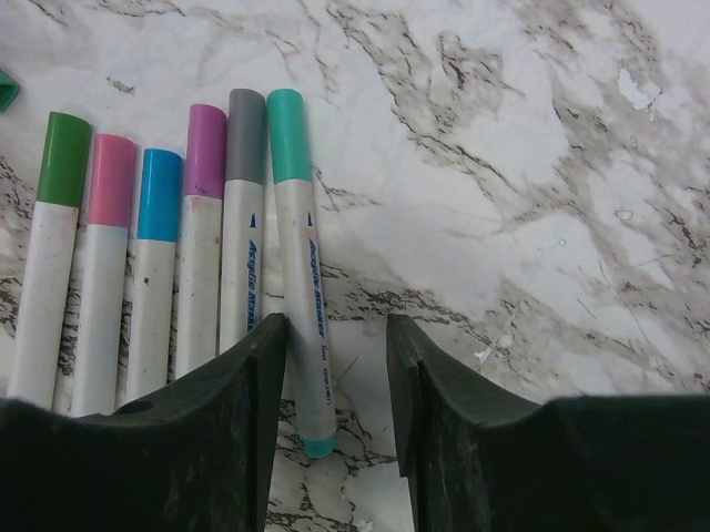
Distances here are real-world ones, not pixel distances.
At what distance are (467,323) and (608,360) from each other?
53 mm

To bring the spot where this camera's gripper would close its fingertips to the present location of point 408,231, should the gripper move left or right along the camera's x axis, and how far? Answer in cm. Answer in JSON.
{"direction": "right", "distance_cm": 2.5}

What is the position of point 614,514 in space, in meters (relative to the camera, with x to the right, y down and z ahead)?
(0.017, 0.017, 0.029)

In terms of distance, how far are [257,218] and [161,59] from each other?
67 millimetres

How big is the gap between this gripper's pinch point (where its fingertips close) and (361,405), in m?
0.032

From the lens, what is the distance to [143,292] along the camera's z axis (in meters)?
0.142

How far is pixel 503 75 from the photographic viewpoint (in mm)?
153

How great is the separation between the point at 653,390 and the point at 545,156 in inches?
3.64

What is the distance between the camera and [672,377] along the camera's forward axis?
15.5 centimetres

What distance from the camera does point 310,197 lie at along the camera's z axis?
149mm

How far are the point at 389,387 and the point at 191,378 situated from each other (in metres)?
0.069

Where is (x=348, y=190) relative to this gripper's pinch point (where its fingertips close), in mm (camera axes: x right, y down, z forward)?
(4, -46, 4)

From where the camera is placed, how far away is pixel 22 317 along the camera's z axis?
0.468ft

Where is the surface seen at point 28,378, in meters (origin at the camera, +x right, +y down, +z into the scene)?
(-0.110, 0.037, 0.144)

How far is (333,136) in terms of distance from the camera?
15.3cm

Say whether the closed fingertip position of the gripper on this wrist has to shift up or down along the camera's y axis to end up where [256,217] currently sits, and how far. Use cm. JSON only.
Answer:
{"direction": "up", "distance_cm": 3.5}

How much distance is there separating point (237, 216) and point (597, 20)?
0.469 ft

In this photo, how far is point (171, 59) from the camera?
15.2cm

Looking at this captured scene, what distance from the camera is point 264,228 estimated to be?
0.504 feet

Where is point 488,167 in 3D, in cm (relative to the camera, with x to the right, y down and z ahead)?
(4.6, -3.5, 15.3)

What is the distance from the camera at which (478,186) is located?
6.04 inches

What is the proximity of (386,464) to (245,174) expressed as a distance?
0.112 meters
